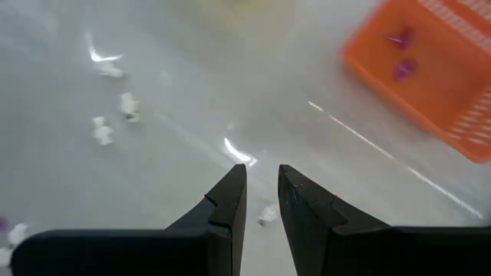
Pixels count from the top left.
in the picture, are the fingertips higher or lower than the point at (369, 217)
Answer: higher
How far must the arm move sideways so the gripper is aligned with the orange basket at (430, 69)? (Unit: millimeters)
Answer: right 181 millimeters
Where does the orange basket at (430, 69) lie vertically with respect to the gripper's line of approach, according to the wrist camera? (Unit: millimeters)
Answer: up 32 millimeters
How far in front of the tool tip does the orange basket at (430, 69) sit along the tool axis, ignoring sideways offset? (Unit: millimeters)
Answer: about 166 millimeters
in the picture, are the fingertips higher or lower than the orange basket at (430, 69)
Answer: lower
